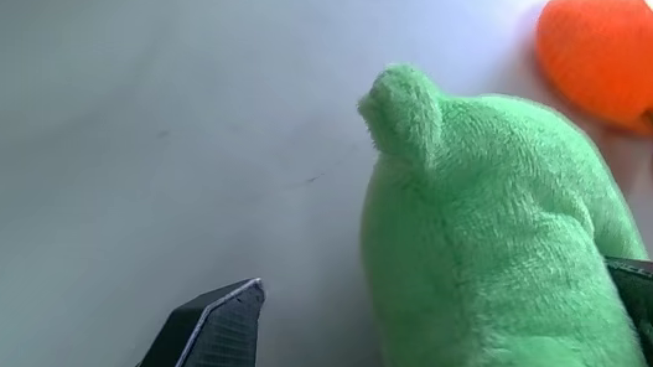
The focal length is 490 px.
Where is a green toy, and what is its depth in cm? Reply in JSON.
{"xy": [511, 324], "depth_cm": 7.2}
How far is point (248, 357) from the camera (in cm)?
9.4
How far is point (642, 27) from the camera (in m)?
0.157
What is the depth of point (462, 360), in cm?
7.3
